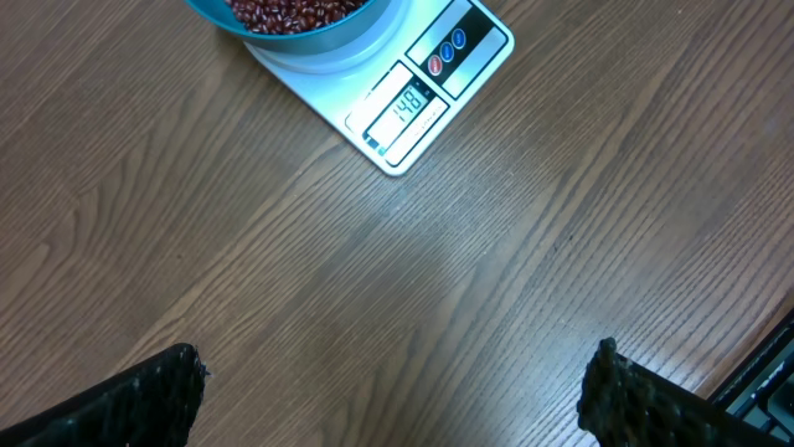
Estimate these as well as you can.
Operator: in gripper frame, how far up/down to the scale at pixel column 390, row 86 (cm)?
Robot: 3.0 cm up
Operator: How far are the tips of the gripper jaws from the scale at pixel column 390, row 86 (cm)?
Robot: approx. 26.7 cm
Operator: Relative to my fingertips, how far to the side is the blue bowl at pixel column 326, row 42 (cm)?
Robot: 4.9 cm left
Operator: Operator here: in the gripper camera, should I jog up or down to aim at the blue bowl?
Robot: up
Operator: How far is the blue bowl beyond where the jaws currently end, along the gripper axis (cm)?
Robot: approx. 23.3 cm
